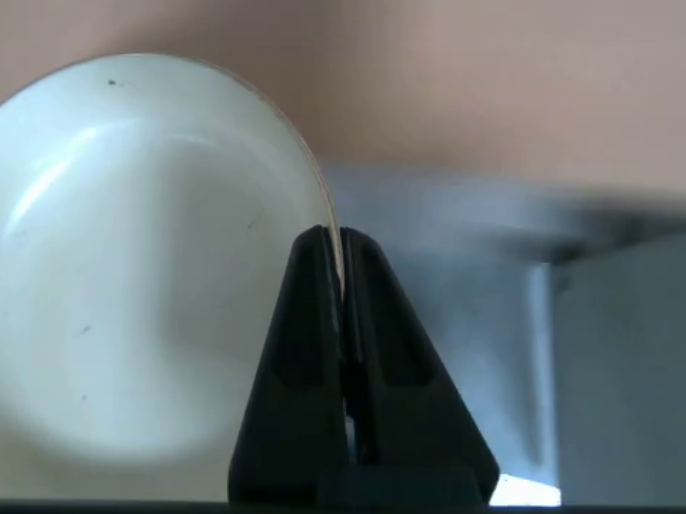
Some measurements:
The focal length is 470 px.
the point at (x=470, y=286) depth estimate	35.3 in.
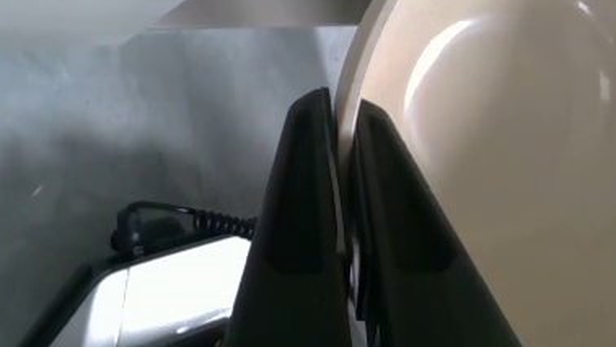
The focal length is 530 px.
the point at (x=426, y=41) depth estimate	6.2 in.
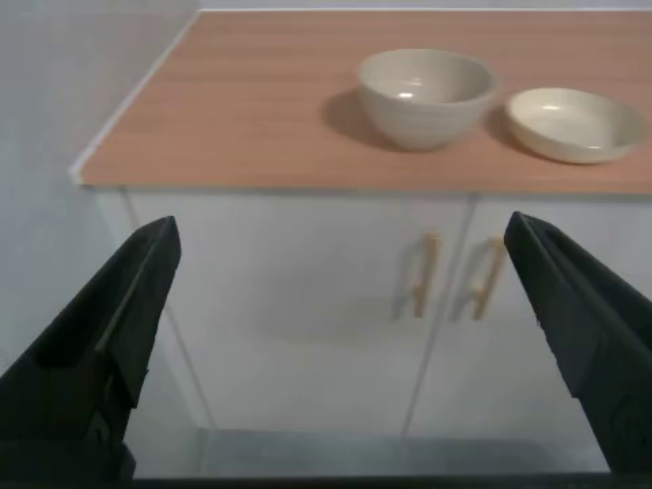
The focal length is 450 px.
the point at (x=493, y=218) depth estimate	16.9 in.
